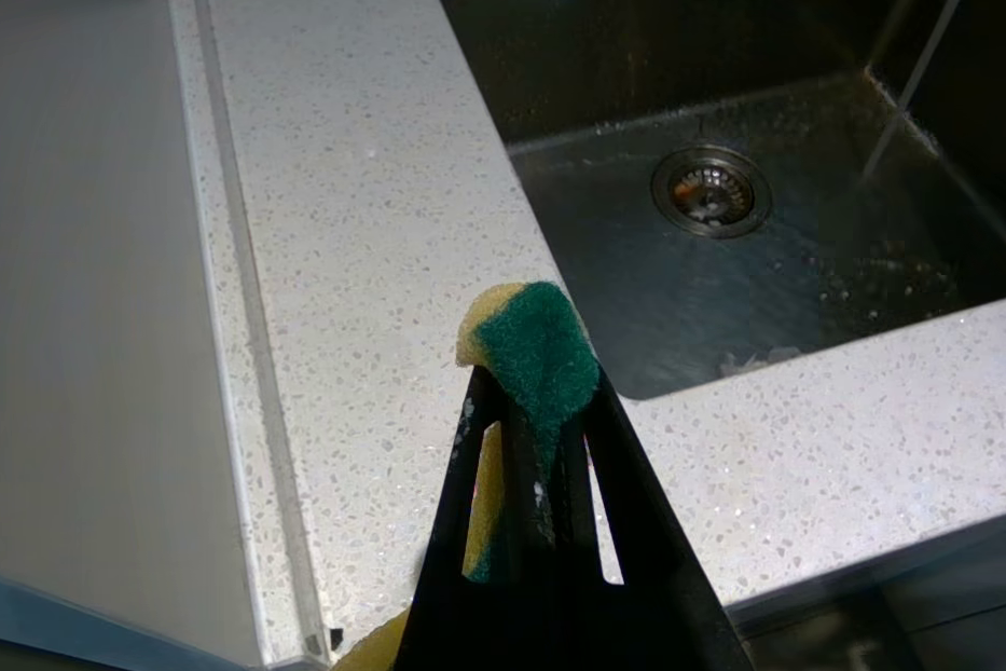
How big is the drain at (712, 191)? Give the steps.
True size ≈ 12.1 cm
Edges: (652, 178), (770, 205)
Size in the image = √((770 - 652)² + (205 - 178)²) = 121 px
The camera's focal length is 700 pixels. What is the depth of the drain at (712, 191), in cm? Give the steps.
Depth = focal length × true size / size in the image = 700 × 12.1 / 121 = 70.0 cm
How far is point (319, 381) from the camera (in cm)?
35.4
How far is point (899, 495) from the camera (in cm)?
32.3
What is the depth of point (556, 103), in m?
0.69
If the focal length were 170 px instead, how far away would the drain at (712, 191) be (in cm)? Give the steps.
Depth = focal length × true size / size in the image = 170 × 12.1 / 121 = 17.0 cm
